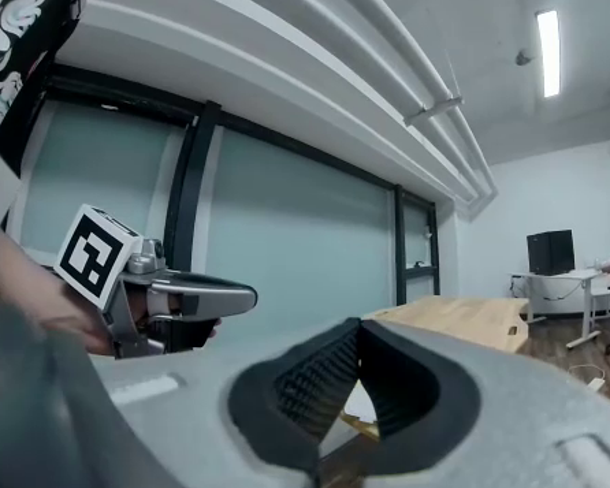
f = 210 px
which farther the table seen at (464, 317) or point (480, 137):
point (480, 137)
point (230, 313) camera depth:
0.22 meters
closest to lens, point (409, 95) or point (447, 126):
point (409, 95)
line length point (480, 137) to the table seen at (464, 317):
3.60 meters
